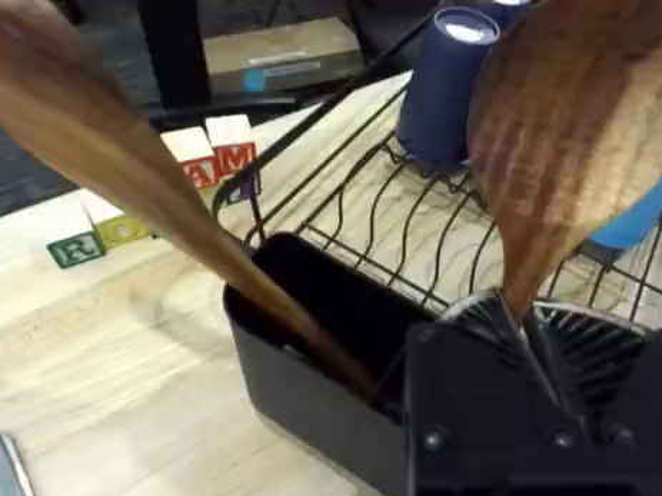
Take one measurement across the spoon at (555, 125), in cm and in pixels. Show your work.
Physical size: about 7.0 cm
Edges: (488, 59), (634, 202)
Apparent size = sqrt((634 - 488)^2 + (202 - 59)^2) = 204 px
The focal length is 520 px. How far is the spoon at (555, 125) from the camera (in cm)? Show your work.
Distance = focal length * physical size / apparent size = 520 * 7.0 / 204 = 17.8 cm
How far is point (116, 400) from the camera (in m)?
0.31
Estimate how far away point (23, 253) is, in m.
0.35
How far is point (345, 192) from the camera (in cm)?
43.4
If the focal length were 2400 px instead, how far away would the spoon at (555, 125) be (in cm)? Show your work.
Distance = focal length * physical size / apparent size = 2400 * 7.0 / 204 = 82.4 cm
